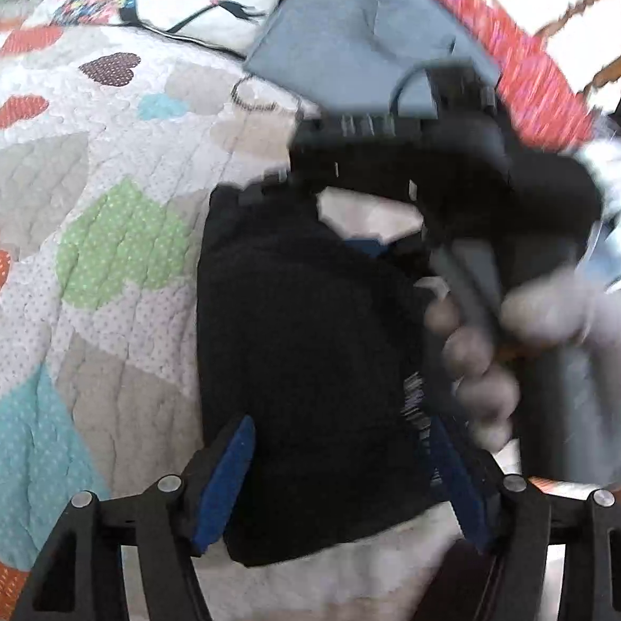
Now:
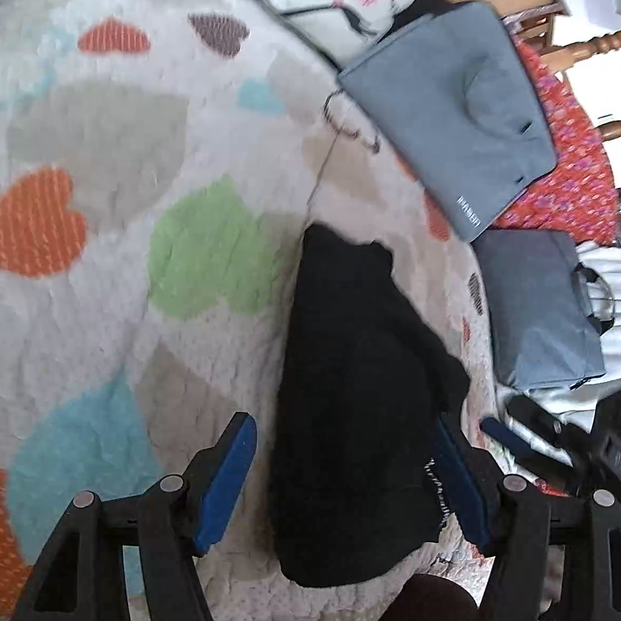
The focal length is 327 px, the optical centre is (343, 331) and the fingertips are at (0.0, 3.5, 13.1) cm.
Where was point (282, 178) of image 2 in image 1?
[188, 165]
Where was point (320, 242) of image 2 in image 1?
[218, 202]
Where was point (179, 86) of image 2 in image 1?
[79, 124]
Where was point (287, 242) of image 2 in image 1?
[198, 216]
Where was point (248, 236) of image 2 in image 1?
[155, 222]
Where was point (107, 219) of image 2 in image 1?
[25, 247]
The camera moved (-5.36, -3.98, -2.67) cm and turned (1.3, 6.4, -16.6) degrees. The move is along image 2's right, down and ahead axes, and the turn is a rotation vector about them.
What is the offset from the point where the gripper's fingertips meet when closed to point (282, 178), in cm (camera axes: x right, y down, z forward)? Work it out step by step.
Same point in image 1: (188, 165)
Lens distortion: too large to triangulate
Depth by eye ≈ 22.1 cm
Right of the camera ≈ -4.6 cm
Down from the camera ≈ -11.4 cm
From the fingertips = (right, down, depth) − fingertips = (-4.6, -11.4, 22.1) − (0.0, 3.5, 13.1) = (-4.6, -14.9, 9.0) cm
Between the fingers? no
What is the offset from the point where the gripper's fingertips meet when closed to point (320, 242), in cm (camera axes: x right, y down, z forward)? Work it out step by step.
Same point in image 1: (218, 202)
Lens distortion: too large to triangulate
Depth by eye ≈ 19.4 cm
Right of the camera = (x − centre x) × depth / focal length = (320 − 343) × 19.4 / 327 = -1.4 cm
Down from the camera = (y − centre y) × depth / focal length = (242 − 331) × 19.4 / 327 = -5.3 cm
From the fingertips = (right, down, depth) − fingertips = (-1.4, -5.3, 19.4) − (0.0, 3.5, 13.1) = (-1.4, -8.8, 6.3) cm
Between the fingers? no
